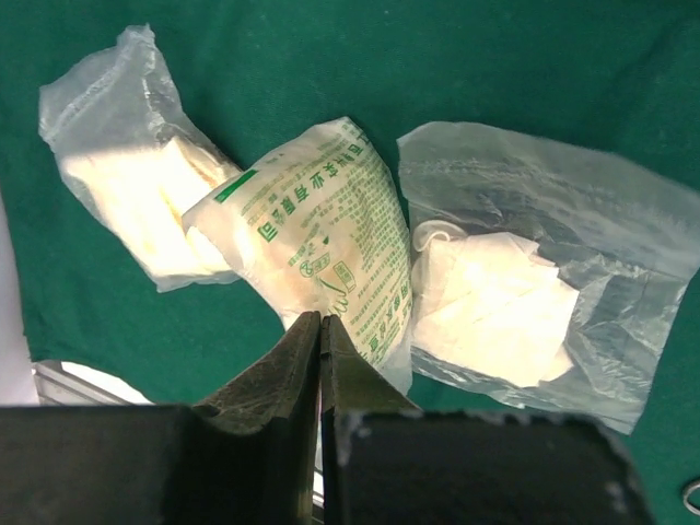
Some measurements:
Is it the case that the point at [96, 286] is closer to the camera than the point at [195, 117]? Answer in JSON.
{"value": false}
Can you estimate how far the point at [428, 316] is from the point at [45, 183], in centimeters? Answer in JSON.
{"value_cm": 22.2}
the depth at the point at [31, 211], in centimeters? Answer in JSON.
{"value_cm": 27.5}
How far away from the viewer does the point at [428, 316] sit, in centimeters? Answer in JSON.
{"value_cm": 21.4}
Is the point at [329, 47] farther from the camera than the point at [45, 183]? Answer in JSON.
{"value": false}
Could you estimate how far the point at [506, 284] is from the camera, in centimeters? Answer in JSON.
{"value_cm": 19.3}
